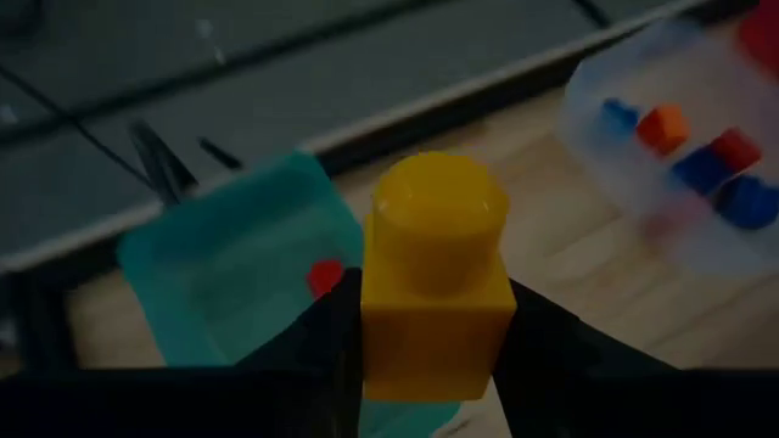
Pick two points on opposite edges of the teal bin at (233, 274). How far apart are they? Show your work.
Physical span ≈ 12.7 cm
Edge pixels: (147, 319), (342, 202)
Span in pixels = √((342 - 147)² + (319 - 202)²) = 227 px
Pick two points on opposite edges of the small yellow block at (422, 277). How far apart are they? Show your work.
Physical span ≈ 3.0 cm
Edge pixels: (363, 277), (508, 277)
Span in pixels = 508 - 363 = 145 px
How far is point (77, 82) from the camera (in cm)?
137.3
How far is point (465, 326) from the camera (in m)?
0.080
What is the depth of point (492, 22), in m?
1.555
